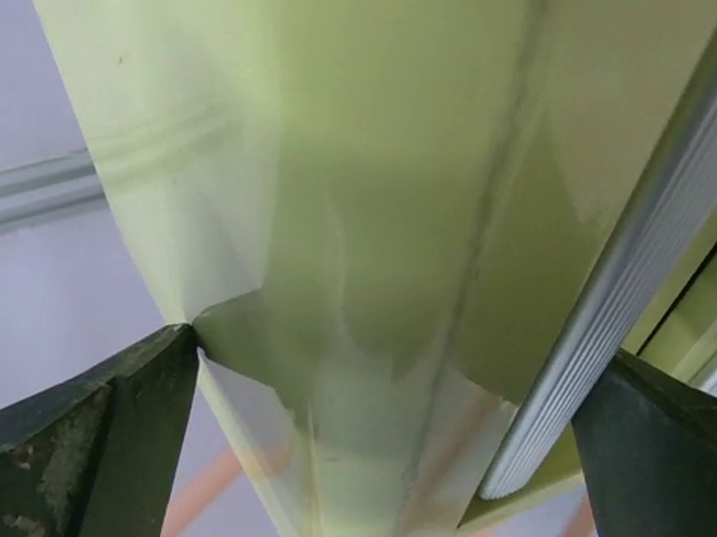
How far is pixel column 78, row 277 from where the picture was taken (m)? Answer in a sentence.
The z-distance from the camera to pixel column 78, row 277 is 0.467 meters.
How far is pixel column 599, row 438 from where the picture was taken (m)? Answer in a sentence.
The z-distance from the camera to pixel column 599, row 438 is 0.123 meters.
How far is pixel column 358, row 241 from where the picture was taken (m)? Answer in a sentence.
The z-distance from the camera to pixel column 358, row 241 is 0.070 meters.
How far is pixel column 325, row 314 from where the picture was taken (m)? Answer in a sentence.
The z-distance from the camera to pixel column 325, row 314 is 0.082 meters.
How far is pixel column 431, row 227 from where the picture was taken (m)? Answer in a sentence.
The z-distance from the camera to pixel column 431, row 227 is 0.066 meters.
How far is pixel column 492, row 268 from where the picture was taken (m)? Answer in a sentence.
The z-distance from the camera to pixel column 492, row 268 is 0.072 meters.
